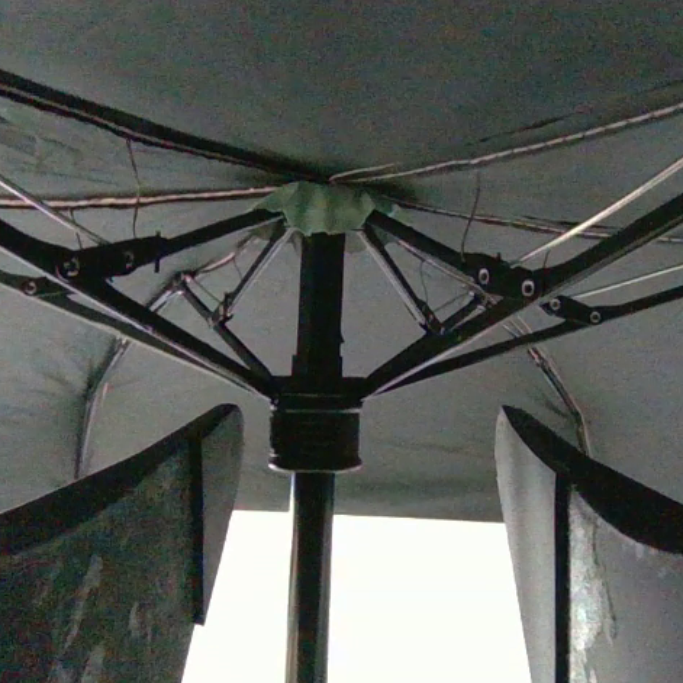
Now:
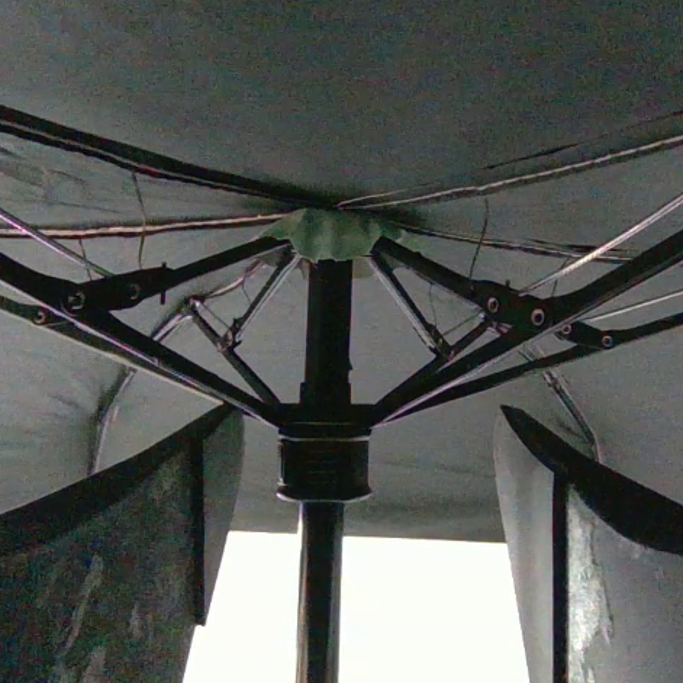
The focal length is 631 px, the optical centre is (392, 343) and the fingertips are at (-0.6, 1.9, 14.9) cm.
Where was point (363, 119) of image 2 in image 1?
[355, 88]
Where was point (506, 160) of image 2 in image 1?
[498, 132]
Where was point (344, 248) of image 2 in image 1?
[336, 222]
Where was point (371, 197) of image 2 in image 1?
[364, 171]
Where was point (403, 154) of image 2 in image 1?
[396, 125]
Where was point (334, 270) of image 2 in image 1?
[326, 244]
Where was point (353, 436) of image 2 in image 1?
[344, 408]
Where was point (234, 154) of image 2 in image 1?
[227, 123]
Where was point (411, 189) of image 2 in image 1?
[403, 162]
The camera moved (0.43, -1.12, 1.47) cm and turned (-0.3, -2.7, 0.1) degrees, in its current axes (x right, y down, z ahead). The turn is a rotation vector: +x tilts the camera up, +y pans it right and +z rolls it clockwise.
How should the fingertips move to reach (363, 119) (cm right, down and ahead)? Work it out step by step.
In image 1: (355, 88)
Lens distortion: small, but the shift is too small to rely on once the turn is undone
Depth by eye ~ 13.1 cm
Right of the camera = (x - centre x) * depth / focal length = (363 - 392) * 13.1 / 631 = -0.6 cm
Down from the camera = (y - centre y) * depth / focal length = (119 - 343) * 13.1 / 631 = -4.7 cm
From the fingertips = (right, down, depth) - fingertips = (-0.6, -4.7, 13.1) - (-0.6, 1.9, 14.9) = (0.0, -6.6, -1.8) cm
Would closing now pinch that exact spot? no
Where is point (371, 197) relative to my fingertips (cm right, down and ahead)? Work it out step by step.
In image 1: (364, 171)
Lens distortion: small, but the shift is too small to rely on once the turn is undone
Depth by eye ~ 15.5 cm
Right of the camera = (x - centre x) * depth / focal length = (371 - 392) * 15.5 / 631 = -0.5 cm
Down from the camera = (y - centre y) * depth / focal length = (197 - 343) * 15.5 / 631 = -3.6 cm
From the fingertips = (right, down, depth) - fingertips = (-0.5, -3.6, 15.5) - (-0.6, 1.9, 14.9) = (0.1, -5.5, 0.6) cm
Would closing now pinch that exact spot? no
